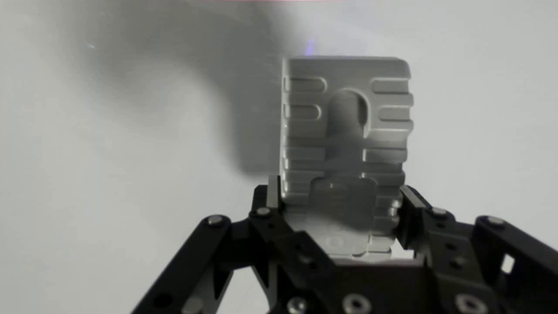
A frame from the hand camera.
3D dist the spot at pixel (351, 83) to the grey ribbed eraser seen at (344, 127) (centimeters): 1.9
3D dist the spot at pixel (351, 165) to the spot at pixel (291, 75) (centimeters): 4.8
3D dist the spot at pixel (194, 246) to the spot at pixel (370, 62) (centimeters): 10.1
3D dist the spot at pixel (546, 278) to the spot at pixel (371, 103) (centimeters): 8.3
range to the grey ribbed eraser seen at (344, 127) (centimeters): 13.2
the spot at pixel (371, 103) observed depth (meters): 0.129
